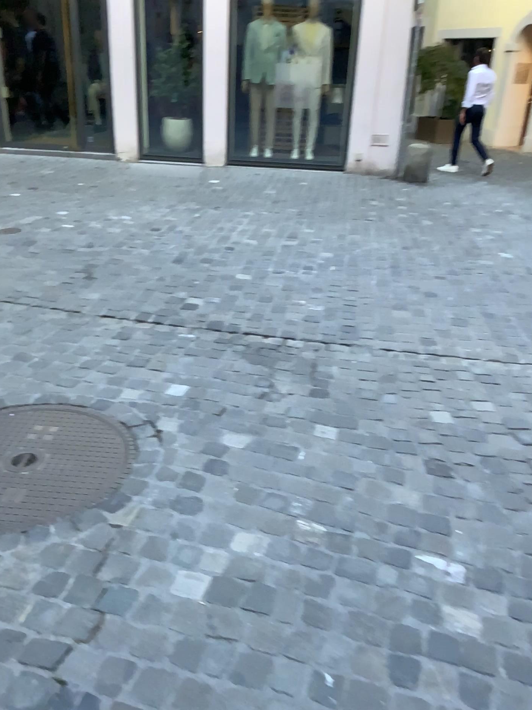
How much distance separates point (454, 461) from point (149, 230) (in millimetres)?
3382

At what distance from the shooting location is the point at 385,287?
4.05 m

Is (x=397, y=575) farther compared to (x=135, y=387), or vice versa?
(x=135, y=387)

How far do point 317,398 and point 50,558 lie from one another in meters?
1.31

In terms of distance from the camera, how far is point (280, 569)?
5.69 ft

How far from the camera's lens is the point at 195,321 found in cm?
336

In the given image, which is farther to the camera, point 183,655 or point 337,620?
point 337,620

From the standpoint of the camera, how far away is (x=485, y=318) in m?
3.63

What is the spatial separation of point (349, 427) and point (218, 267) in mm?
2076

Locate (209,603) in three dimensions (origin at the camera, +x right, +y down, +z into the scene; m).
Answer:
(-0.15, 0.65, 1.61)

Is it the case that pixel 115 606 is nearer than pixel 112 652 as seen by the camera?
No

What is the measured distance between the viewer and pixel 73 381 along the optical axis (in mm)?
2674

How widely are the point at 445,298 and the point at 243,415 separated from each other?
6.52 ft

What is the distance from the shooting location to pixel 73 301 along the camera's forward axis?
3.56 m

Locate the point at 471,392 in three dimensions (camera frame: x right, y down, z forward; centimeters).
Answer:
(94, 17, 278)

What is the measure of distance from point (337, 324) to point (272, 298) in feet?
1.67

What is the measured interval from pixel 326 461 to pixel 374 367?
87cm

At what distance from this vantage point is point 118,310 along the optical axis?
11.4 ft

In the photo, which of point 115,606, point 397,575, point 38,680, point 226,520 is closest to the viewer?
point 38,680

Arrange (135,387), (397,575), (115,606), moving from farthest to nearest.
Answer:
(135,387) > (397,575) > (115,606)

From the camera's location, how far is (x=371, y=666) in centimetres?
146

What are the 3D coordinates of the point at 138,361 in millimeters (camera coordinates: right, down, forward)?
(-606, 31, 2883)

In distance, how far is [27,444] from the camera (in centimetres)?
222
